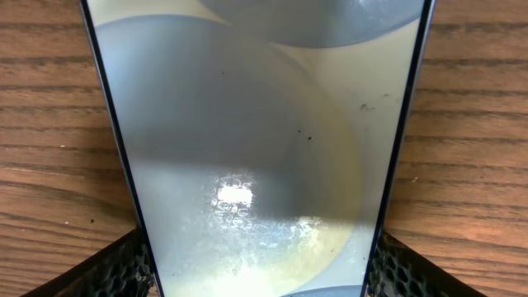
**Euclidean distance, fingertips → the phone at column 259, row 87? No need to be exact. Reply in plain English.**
The distance from the fingertips to the phone at column 259, row 87 is 2 in.

